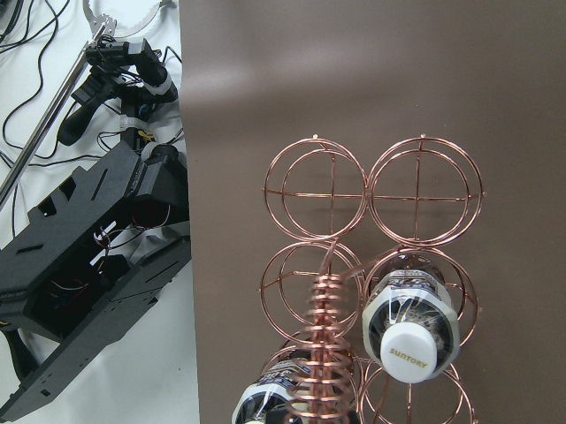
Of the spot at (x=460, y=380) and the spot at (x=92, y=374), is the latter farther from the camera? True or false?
True.

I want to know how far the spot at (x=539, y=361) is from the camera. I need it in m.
About 0.41 metres.

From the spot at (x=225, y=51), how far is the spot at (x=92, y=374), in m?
About 0.56 metres.

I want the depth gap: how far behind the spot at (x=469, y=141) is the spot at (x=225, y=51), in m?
About 0.08 metres.

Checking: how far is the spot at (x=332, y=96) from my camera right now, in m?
About 0.48 metres.

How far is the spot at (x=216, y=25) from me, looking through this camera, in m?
About 0.52 metres.

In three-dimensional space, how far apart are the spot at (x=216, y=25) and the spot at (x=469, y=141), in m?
About 0.34 metres.

